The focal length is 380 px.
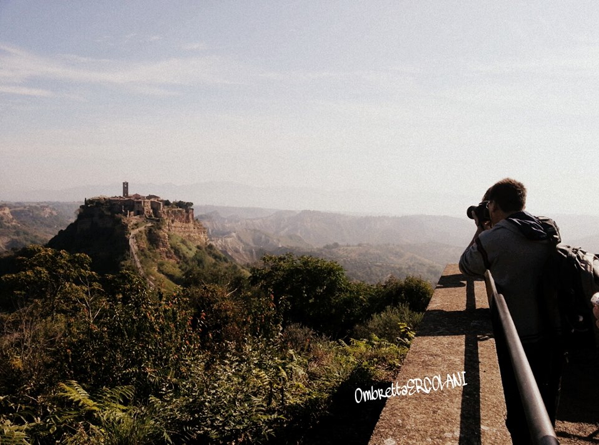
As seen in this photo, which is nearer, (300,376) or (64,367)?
(300,376)

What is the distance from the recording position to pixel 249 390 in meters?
3.68

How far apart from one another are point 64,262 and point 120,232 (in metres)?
55.8

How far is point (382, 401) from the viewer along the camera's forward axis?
3.67 meters

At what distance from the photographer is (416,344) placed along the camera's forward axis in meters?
3.07

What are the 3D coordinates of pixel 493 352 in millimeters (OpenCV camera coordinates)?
(1422, 952, 2752)

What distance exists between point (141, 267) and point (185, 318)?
62269mm

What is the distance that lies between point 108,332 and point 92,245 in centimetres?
7683

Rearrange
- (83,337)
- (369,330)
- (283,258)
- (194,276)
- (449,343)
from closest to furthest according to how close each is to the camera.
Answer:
(449,343) → (83,337) → (369,330) → (283,258) → (194,276)

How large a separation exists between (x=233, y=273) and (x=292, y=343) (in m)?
46.8

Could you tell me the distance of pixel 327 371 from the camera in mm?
4371

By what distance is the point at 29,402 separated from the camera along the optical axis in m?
5.28

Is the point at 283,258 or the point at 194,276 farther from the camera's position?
the point at 194,276

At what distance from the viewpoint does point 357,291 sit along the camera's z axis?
24.7 metres

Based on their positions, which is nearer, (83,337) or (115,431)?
(115,431)

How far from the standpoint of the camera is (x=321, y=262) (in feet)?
85.8

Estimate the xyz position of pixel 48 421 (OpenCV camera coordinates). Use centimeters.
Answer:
(-255, 203, 383)

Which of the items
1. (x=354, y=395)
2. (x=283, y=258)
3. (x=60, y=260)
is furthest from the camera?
(x=283, y=258)

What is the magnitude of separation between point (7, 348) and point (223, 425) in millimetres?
8698

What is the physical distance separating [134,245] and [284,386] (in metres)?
71.9

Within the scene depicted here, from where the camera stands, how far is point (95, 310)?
8000mm

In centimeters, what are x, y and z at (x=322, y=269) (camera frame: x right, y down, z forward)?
(156, 314, 2505)

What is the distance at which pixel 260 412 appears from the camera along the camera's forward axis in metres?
3.43
